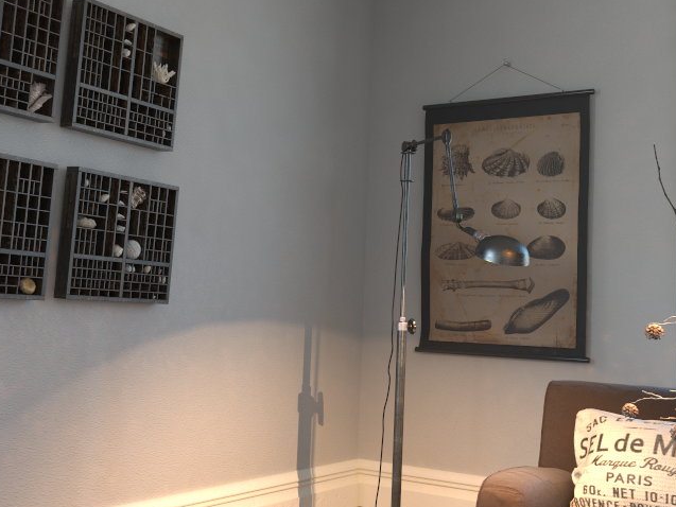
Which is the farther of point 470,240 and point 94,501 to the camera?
point 470,240

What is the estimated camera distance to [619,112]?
3.94 metres

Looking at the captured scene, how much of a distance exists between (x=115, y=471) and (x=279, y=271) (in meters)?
1.15

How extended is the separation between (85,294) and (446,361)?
1863 millimetres

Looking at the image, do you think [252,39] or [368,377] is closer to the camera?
[252,39]

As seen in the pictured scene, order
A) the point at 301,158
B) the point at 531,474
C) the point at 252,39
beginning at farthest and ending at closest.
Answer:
the point at 301,158 > the point at 252,39 > the point at 531,474

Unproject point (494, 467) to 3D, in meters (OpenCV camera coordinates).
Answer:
(0.67, 0.92, 4.10)

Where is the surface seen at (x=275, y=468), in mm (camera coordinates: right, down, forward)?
(-260, 888, 3900)

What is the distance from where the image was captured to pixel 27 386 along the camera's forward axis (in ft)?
9.24

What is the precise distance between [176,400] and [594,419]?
1450 mm

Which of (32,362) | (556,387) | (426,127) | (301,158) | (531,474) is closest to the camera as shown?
(32,362)

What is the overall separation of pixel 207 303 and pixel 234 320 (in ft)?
0.58

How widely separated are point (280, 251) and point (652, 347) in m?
1.54

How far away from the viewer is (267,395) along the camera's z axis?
12.7 ft

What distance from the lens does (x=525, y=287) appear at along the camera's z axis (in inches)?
159

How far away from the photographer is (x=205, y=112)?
3.52 m

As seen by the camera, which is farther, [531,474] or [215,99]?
[215,99]

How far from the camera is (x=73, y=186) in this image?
2.89m

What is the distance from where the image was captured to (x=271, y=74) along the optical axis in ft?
12.7

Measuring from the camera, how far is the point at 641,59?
3.90 meters

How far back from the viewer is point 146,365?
3256 mm

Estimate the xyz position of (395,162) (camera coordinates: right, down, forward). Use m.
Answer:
(0.27, -0.43, 4.48)

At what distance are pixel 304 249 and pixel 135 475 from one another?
1.29m
